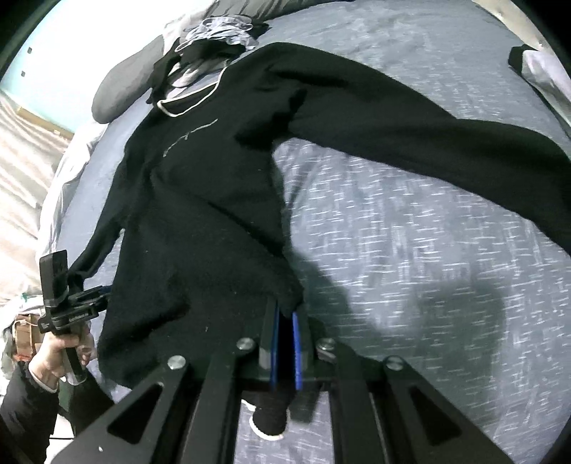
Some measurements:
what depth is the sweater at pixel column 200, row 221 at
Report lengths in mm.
188 mm
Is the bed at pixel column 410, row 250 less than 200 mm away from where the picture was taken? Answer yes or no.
yes
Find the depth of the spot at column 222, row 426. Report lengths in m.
0.040 m
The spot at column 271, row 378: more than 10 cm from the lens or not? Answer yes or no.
no
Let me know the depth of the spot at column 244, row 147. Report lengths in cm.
21.5 cm
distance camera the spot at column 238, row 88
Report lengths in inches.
10.8 in
